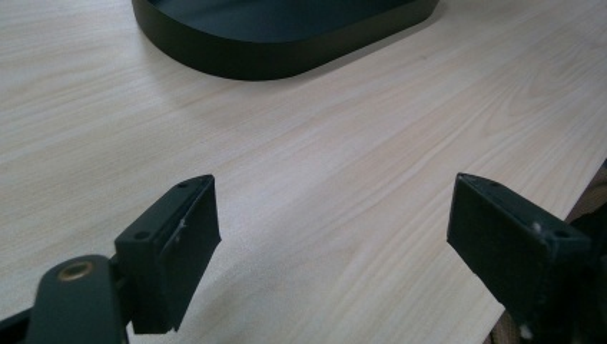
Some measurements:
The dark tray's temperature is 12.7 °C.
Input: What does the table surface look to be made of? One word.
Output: Wood
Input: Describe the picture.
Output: An open black gripper is above a pale wood-grain table, with part of a dark, rounded tray at the top.
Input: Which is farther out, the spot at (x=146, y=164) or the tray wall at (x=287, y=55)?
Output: The tray wall at (x=287, y=55)
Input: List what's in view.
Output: A dark tray with rounded corners, a light wood-grain tabletop, and two black gripper fingers.
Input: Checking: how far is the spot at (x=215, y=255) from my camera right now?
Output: 14.0 cm
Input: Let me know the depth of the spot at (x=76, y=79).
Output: 17.2 cm
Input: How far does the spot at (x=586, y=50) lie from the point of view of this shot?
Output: 32.7 cm
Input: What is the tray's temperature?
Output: 12.7 °C
